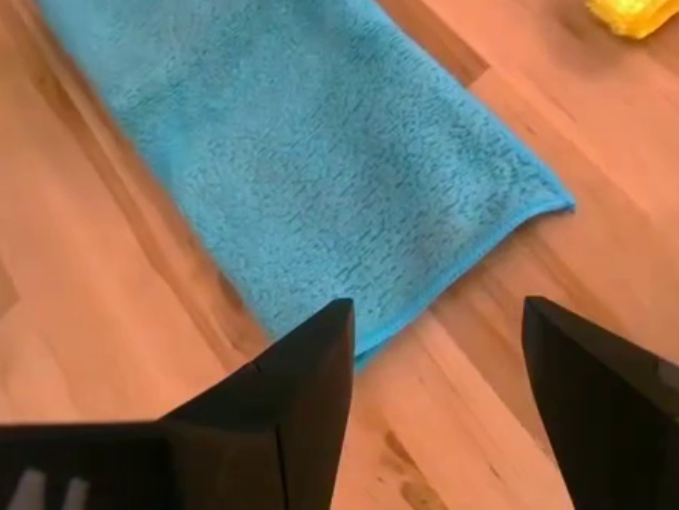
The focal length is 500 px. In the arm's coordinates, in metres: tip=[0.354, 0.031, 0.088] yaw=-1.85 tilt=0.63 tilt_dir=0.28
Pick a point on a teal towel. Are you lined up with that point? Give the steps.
Teal towel: at (351, 180)
Going straight down, the gripper lands at: (512, 320)
Error right in the image ≈ -0.069 m
Error up in the image ≈ 0.061 m
Image right, in the arm's axes = (cos(yaw), sin(yaw)) = (cos(-1.85), sin(-1.85)) = (-0.276, -0.961)
Image up, in the arm's axes = (-sin(yaw), cos(yaw)) = (0.961, -0.276)
Move = error right × image right + error up × image up = -0.069 × (-0.276, -0.961) + 0.061 × (0.961, -0.276) = (0.078, 0.049) m
New position = tip + move = (0.354, 0.031) + (0.078, 0.049) = (0.432, 0.080) m
Distance to move = √(0.078² + 0.049²) = 0.092 m
Lined up (within 0.02 m)? 0.092 ≥ 0.02, so no
